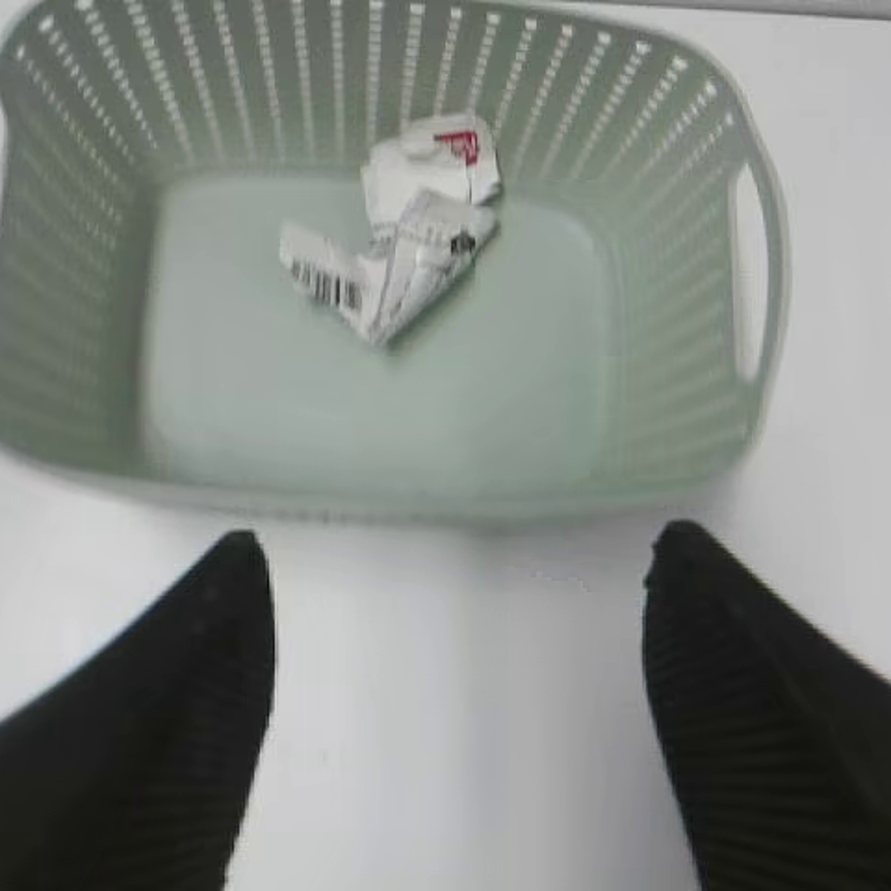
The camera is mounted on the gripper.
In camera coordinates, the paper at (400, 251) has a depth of 0.291 m.
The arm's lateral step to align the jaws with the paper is 0.018 m left.
